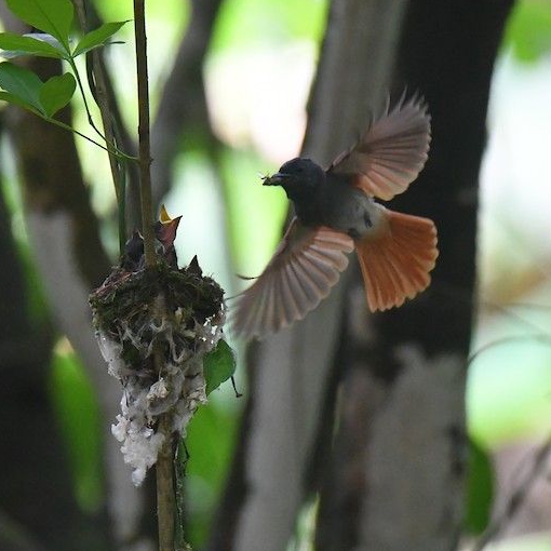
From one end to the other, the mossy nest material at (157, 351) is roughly 0.127 metres.
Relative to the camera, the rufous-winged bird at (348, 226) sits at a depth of 1.224 metres.
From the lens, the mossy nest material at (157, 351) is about 1.155 metres away.
